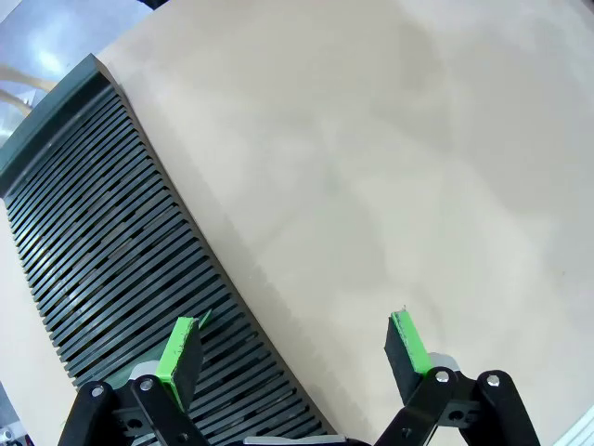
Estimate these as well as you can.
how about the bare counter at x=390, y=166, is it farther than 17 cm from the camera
yes
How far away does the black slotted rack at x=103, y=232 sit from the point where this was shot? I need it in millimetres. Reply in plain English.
In camera coordinates, the black slotted rack at x=103, y=232 has a depth of 242 mm.
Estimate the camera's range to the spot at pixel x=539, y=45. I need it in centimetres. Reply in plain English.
The spot at pixel x=539, y=45 is at a depth of 24.5 cm.
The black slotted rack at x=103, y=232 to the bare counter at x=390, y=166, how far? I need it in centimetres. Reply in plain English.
The real-world distance between the black slotted rack at x=103, y=232 and the bare counter at x=390, y=166 is approximately 23.3 cm.
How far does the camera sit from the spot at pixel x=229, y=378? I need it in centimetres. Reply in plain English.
The estimated depth of the spot at pixel x=229, y=378 from the camera is 22.1 cm.
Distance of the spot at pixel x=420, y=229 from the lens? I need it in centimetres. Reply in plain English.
The range from the camera to the spot at pixel x=420, y=229 is 23.9 cm.
